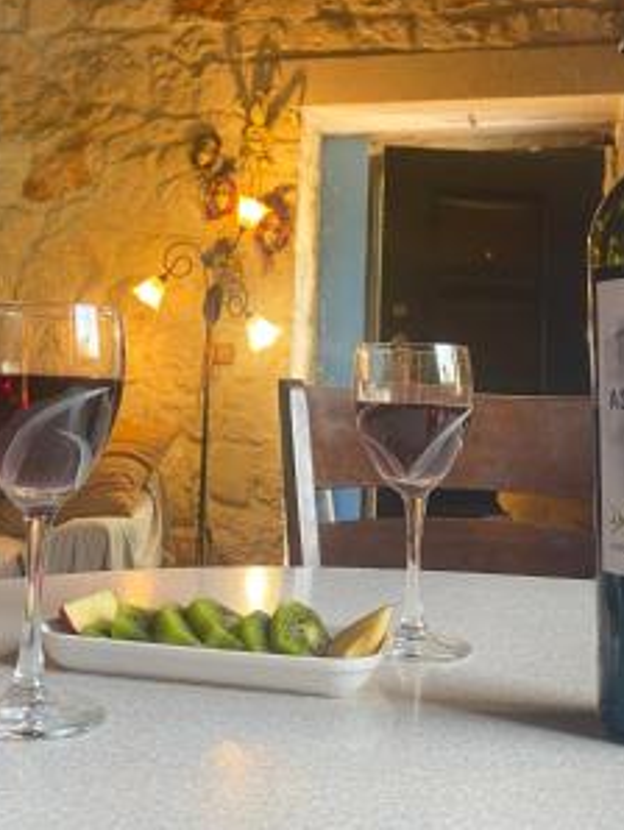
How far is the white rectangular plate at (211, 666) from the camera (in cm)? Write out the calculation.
Edge pixels: (46, 649), (370, 677)
True span ~ 15.3 cm
Span in the image = sqrt((370 - 46)**2 + (677 - 649)**2) = 325 px
Focal length ~ 1090 px
Depth = focal length * true span / span in the image = 1090 * 15.3 / 325 = 51.3 cm
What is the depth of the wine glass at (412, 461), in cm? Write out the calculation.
Edge pixels: (412, 342), (412, 662)
True span ~ 20.8 cm
Span in the image = 662 - 342 = 320 px
Depth = focal length * true span / span in the image = 1090 * 20.8 / 320 = 70.8 cm
